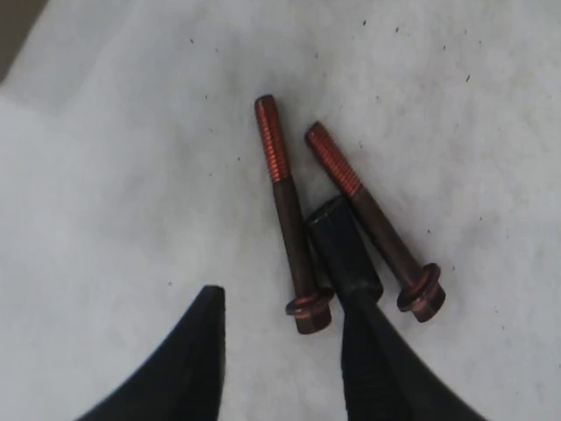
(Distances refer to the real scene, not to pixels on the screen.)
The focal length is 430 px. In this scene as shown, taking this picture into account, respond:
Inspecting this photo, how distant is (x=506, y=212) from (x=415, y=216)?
0.040 metres

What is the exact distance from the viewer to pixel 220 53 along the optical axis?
0.191 m

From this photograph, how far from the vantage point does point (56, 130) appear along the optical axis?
0.190m

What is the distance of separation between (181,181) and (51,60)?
0.076m

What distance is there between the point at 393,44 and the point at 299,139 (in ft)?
0.189

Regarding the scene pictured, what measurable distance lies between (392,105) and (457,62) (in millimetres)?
33

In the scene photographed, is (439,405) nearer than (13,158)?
Yes

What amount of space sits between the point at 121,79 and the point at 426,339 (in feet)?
0.589

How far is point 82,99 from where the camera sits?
0.622ft

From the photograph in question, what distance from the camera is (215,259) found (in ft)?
0.646

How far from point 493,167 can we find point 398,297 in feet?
0.236

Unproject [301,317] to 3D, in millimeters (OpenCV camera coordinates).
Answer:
(8, 52, 179)

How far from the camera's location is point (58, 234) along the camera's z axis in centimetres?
19.5

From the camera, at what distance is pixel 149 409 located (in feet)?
0.232

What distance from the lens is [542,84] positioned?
190 mm

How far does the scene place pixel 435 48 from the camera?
18.9 cm

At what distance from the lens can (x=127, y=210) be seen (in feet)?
0.640

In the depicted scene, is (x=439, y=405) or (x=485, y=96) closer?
(x=439, y=405)

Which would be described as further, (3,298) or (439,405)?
(3,298)

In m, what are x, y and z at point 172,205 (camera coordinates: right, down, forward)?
(-0.049, 0.006, 0.196)

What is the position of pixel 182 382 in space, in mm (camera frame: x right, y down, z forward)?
(-17, 34, 77)
